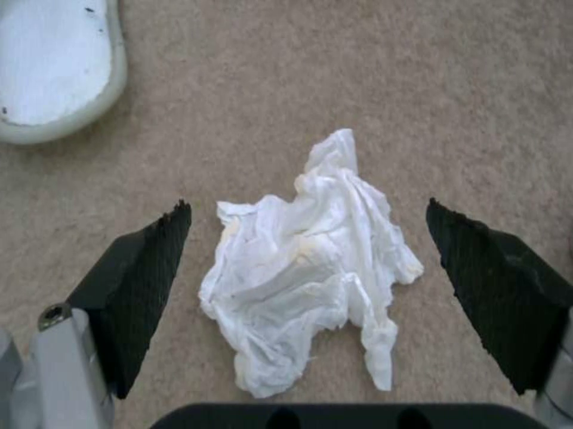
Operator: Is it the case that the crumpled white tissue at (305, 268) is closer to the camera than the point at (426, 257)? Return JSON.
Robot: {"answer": true}
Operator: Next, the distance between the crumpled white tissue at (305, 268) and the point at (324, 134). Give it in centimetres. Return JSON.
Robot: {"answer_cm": 8.3}
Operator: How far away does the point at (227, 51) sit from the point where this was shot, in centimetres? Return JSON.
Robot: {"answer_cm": 22.6}
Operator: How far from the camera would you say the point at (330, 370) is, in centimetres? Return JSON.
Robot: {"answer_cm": 15.3}
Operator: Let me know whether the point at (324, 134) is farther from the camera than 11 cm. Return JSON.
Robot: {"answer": true}
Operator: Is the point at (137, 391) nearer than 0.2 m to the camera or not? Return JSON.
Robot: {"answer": true}
